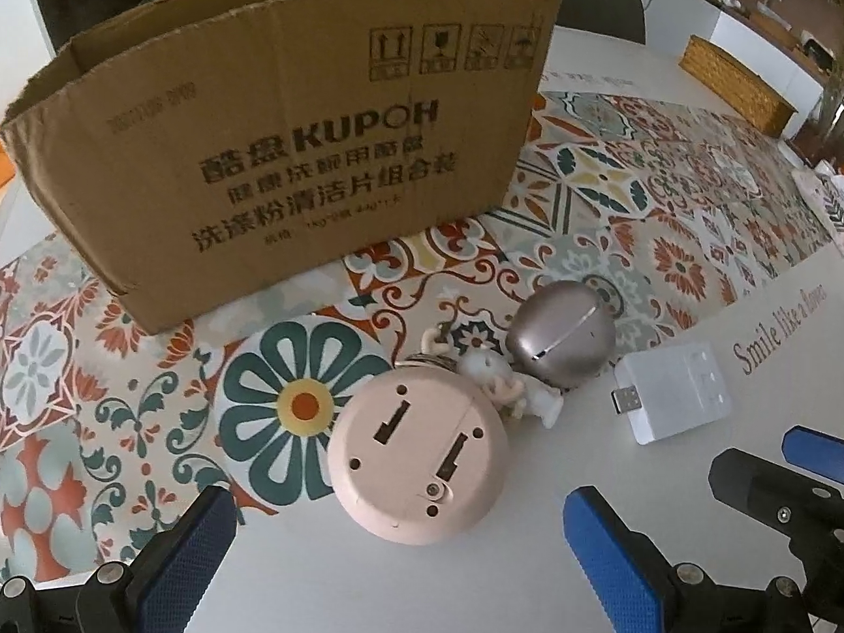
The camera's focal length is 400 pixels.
To place the pink round gadget at the cardboard box at (x=235, y=134), would a person move it down or up in the picture?
Options: down | up
up
Toward which side of the frame must the pink round gadget be moved to get to the cardboard box at (x=235, y=134)? Say left or right.
Options: left | right
left
Is the width of the pink round gadget small enough for fingers that open to 5 centimeters?
Options: Yes | No
No
Is the pink round gadget on the right-hand or left-hand side of the white power adapter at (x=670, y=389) in this picture?
Options: right | left
left
